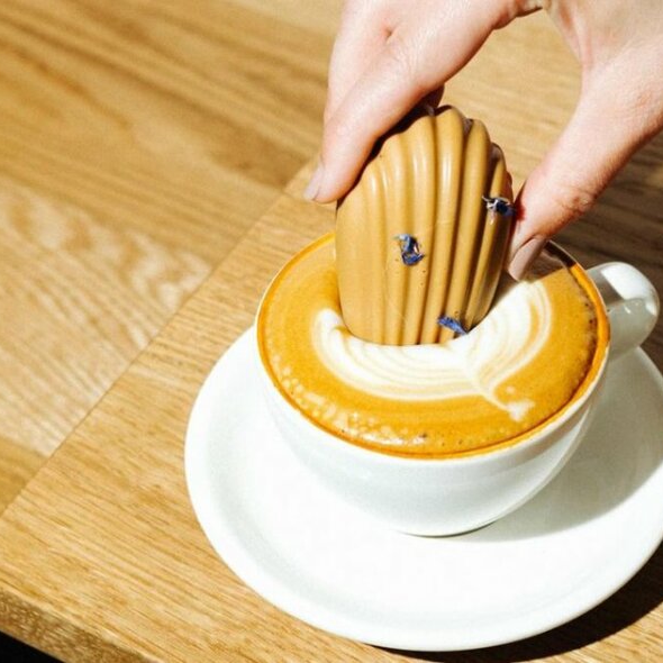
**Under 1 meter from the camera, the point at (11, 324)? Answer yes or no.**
yes

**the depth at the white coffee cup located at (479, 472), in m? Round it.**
Around 0.51 meters.

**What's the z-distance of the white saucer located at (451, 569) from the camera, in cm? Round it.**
55 centimeters.

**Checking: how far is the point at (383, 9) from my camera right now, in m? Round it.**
Roughly 0.60 meters from the viewpoint.

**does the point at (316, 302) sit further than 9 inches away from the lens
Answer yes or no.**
yes

